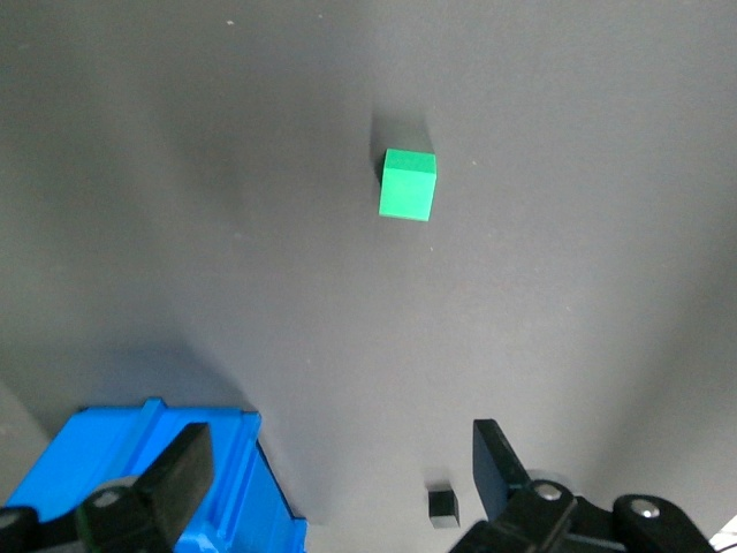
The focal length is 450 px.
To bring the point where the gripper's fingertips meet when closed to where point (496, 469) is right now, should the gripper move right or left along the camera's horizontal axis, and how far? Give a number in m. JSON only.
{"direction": "right", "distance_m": 0.044}

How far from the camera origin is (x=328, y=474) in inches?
23.81

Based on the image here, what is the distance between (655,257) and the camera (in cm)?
35.2

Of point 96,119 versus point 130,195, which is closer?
point 96,119

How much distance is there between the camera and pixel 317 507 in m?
0.67

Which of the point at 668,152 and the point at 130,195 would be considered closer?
the point at 668,152

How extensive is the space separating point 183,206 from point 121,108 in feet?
0.27

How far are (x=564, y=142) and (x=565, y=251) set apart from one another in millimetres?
92

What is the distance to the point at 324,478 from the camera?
0.61m

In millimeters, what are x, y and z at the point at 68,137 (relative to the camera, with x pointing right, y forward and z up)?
(-229, 333, 108)

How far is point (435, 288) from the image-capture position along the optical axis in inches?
15.42

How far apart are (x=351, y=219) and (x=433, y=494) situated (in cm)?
43.3

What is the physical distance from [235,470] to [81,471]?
0.17 metres

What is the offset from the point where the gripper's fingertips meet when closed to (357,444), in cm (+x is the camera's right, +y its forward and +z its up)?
(-0.8, 38.8, -13.9)

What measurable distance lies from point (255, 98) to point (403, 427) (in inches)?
15.24

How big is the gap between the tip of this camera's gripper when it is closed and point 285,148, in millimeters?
232

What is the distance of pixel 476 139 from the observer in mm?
309

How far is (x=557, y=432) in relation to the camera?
50.3cm

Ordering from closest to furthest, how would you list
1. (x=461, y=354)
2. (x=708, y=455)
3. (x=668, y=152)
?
1. (x=668, y=152)
2. (x=461, y=354)
3. (x=708, y=455)

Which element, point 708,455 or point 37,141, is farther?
point 708,455

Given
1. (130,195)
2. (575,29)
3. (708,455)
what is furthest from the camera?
(708,455)

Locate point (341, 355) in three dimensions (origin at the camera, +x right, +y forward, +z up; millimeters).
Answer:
(-31, 455, -75)

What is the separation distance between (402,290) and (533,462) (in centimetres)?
31.2

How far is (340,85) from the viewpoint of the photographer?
11.60 inches

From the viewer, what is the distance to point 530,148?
0.31m

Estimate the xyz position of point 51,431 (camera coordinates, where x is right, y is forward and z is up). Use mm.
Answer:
(-434, 598, -203)

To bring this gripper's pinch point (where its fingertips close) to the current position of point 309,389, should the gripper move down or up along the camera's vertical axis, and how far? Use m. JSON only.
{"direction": "down", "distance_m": 0.058}
